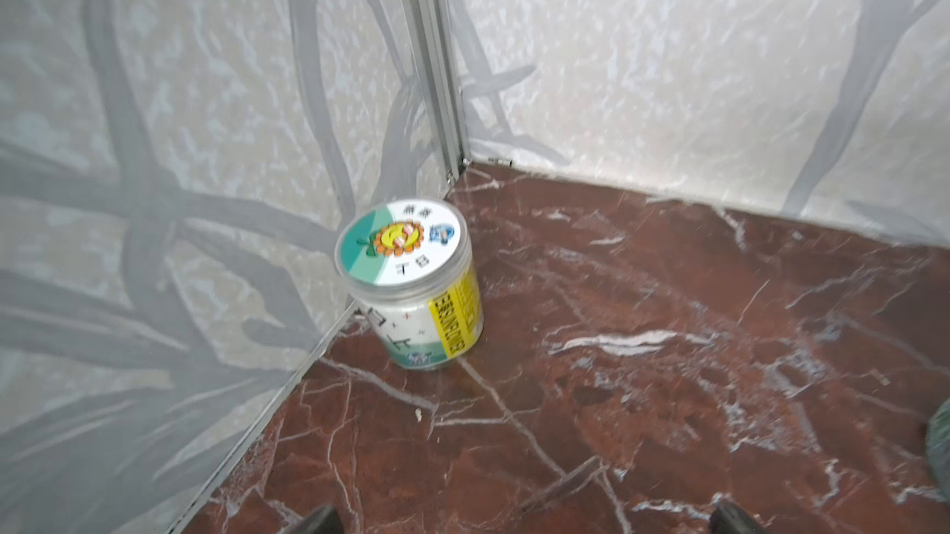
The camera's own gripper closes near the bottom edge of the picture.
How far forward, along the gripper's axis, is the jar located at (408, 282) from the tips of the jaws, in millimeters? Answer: 136 mm
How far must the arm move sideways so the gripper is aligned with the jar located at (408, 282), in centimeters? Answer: left 6.7 cm
